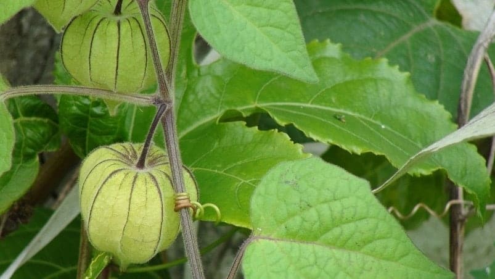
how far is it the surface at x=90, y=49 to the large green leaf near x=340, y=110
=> Approx. 91 millimetres
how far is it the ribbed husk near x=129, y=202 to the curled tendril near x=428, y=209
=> Approx. 127 millimetres
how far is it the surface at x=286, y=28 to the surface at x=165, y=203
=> Approx. 57 millimetres
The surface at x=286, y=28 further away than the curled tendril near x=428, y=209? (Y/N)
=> N
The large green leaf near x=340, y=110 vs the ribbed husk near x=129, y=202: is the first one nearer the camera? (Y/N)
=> N
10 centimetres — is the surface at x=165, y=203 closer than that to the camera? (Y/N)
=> N
